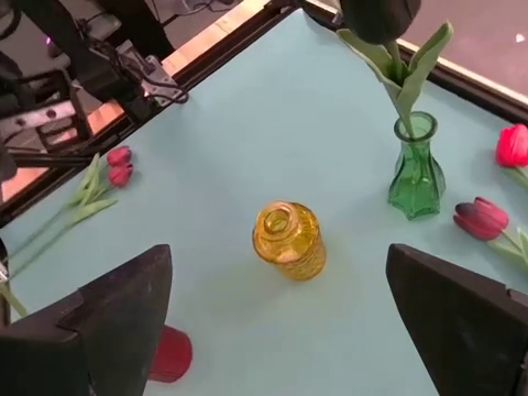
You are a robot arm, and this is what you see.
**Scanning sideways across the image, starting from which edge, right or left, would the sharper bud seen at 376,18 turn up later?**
Left

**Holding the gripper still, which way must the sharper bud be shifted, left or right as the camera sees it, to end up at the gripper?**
Left

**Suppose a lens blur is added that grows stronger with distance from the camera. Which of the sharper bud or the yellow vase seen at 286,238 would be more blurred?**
The yellow vase

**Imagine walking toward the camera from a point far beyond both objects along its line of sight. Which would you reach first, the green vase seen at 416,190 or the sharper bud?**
The green vase

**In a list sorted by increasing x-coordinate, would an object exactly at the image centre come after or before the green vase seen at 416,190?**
Before

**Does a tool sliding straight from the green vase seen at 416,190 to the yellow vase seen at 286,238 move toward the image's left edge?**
Yes

